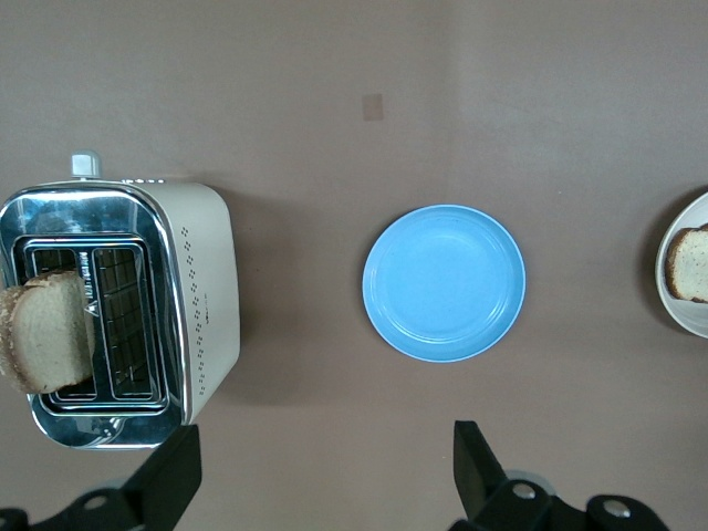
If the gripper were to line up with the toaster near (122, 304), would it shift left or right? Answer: Left
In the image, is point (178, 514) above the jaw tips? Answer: No
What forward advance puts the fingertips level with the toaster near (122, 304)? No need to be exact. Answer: 23 cm
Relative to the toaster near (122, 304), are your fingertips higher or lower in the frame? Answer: Lower
